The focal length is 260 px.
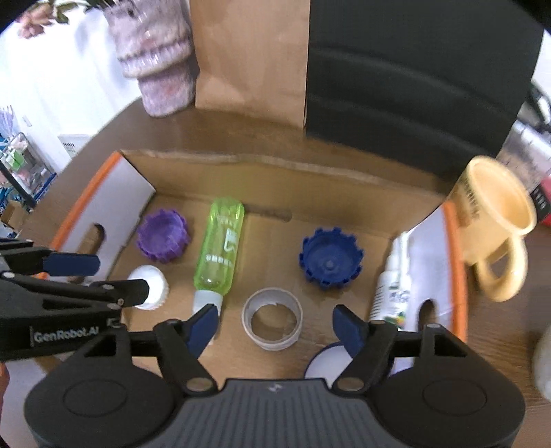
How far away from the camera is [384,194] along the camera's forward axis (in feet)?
0.63

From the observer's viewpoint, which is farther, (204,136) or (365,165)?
(204,136)

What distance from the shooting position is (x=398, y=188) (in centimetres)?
18.5

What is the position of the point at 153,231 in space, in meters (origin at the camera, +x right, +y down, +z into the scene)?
(-0.121, -0.017, 0.232)

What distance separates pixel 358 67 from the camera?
219 millimetres

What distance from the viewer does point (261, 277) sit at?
22.5 centimetres

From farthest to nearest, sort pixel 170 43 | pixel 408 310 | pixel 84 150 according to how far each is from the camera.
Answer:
pixel 84 150 > pixel 170 43 > pixel 408 310

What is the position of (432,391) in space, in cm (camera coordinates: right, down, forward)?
(3.8, 3.5, 4.7)

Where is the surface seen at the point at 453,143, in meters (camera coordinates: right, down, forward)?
(0.212, -0.126, 0.235)

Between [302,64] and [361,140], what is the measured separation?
12.7 centimetres

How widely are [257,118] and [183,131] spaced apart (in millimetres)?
117

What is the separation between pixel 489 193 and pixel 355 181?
0.17 metres

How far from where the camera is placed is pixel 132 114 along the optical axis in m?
0.42

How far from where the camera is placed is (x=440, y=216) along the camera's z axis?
178 millimetres

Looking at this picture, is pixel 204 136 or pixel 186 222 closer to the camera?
pixel 186 222

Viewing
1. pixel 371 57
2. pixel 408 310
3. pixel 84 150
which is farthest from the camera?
pixel 84 150

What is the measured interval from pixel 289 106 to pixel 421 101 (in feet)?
0.59

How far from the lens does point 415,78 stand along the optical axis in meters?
0.20

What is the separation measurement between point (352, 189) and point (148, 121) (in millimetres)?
398

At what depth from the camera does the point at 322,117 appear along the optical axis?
29.4 centimetres

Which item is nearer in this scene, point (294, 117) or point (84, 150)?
point (294, 117)

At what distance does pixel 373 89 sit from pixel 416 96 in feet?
0.17

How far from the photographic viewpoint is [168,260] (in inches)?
9.07
